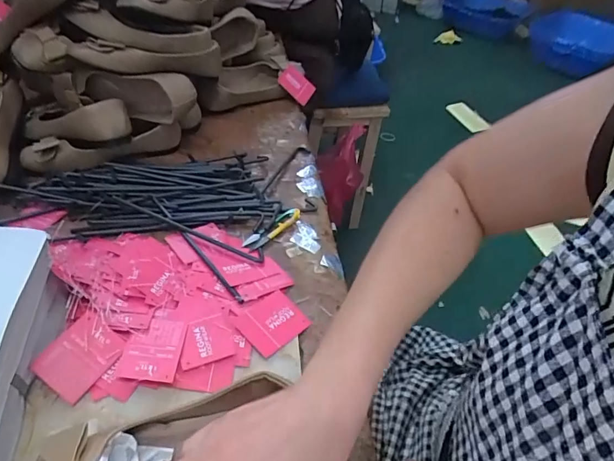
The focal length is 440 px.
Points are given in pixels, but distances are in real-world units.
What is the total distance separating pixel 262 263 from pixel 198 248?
8.3cm

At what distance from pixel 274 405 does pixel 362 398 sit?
0.058 meters

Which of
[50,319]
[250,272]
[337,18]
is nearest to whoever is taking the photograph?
[50,319]

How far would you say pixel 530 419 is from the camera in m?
0.234

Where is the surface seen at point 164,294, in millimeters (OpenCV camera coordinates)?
(-161, 72, 484)

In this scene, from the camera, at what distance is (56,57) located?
1.939ft

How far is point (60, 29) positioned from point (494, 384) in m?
0.685

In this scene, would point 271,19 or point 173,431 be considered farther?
point 271,19

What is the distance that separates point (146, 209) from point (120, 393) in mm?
248

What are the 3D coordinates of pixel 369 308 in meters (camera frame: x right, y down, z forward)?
(0.044, 0.057, 0.325)

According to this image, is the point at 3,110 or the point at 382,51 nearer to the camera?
the point at 3,110

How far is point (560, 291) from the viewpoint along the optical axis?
0.805ft

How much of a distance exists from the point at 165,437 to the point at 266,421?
143 millimetres

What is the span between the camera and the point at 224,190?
2.120 feet

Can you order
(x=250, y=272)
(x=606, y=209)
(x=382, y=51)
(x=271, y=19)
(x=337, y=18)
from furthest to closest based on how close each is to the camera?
(x=382, y=51), (x=337, y=18), (x=271, y=19), (x=250, y=272), (x=606, y=209)

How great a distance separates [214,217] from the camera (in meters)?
0.589

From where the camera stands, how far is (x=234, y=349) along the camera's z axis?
448 mm

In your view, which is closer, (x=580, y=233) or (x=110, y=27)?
(x=580, y=233)

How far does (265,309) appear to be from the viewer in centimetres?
49.0

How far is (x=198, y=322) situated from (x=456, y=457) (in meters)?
0.269

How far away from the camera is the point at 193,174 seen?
65.2cm

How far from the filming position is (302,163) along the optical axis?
742mm

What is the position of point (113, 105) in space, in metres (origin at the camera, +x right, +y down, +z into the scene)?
(-0.271, -0.175, 0.597)
